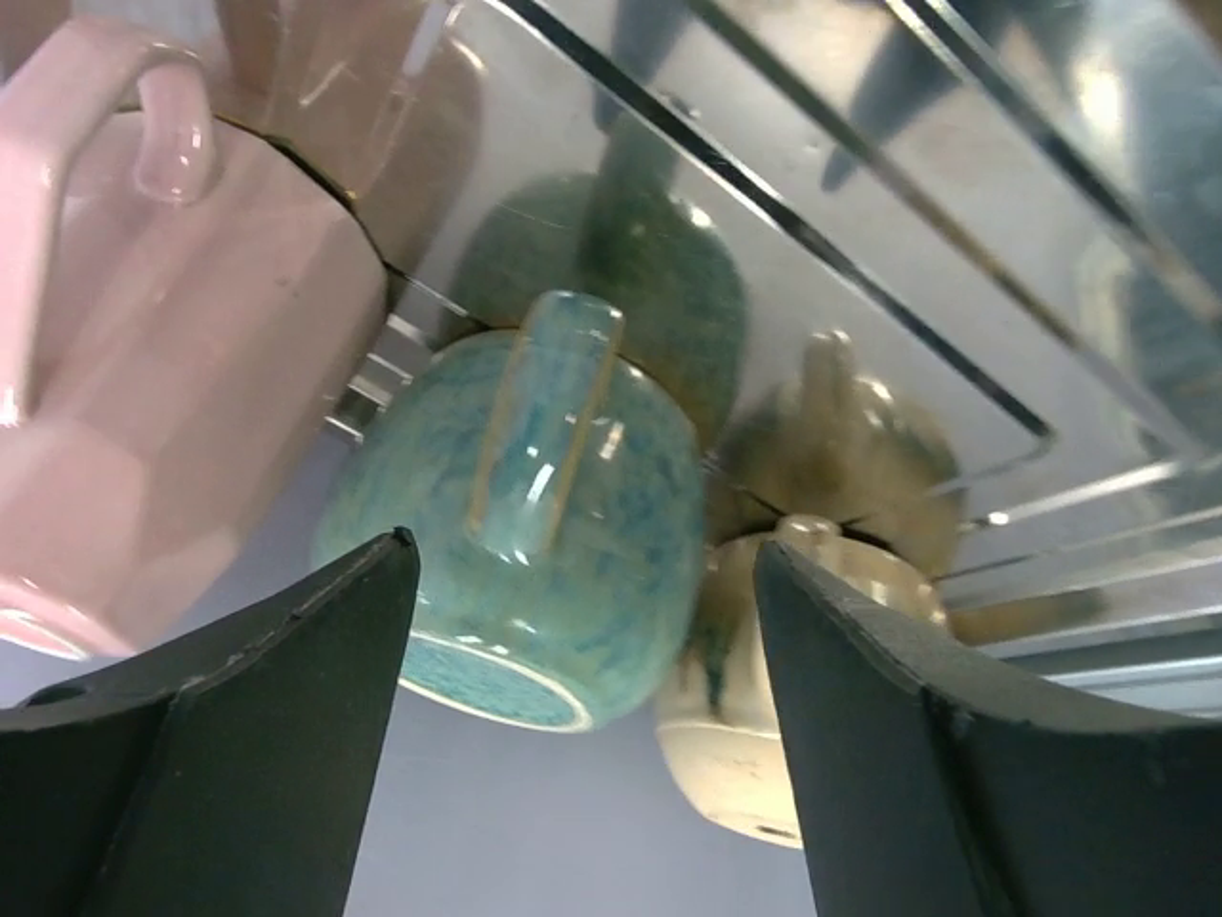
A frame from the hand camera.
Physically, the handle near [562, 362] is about 5.8 cm in length.
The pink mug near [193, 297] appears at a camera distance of 15.5 cm.
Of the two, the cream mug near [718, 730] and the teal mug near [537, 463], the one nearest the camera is the teal mug.
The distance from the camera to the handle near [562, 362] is 14.8 cm.
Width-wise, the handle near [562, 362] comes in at 1.9 cm.
